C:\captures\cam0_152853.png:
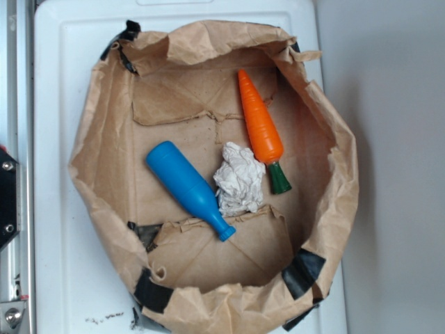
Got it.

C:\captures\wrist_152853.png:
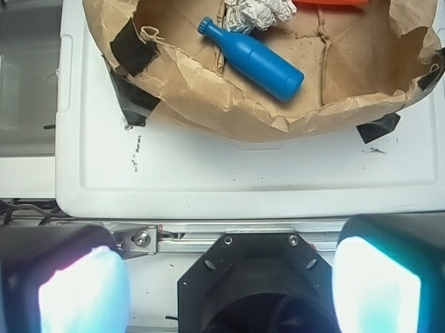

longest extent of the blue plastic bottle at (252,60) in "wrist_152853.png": 11 centimetres
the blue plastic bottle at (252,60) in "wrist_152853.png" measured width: 3 centimetres
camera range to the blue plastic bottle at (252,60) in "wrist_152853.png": 27 centimetres
